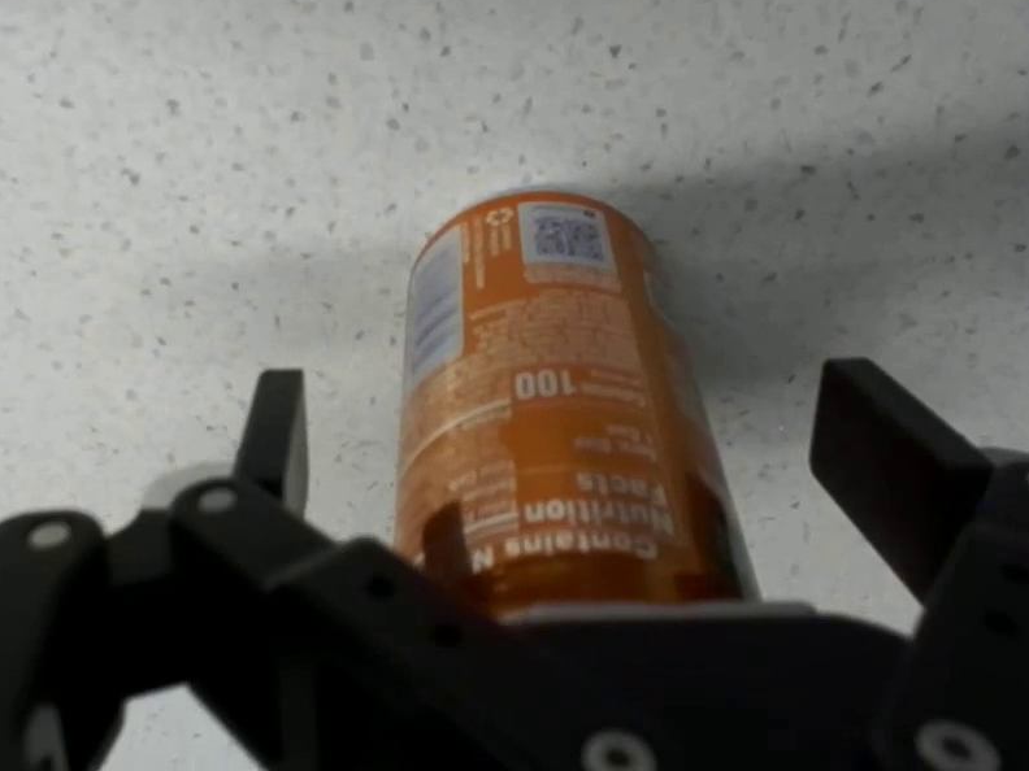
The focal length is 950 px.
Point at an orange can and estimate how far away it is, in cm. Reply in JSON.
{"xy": [565, 515], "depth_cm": 13.5}
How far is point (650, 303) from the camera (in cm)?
17.8
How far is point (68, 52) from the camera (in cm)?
18.7
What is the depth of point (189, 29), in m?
0.183
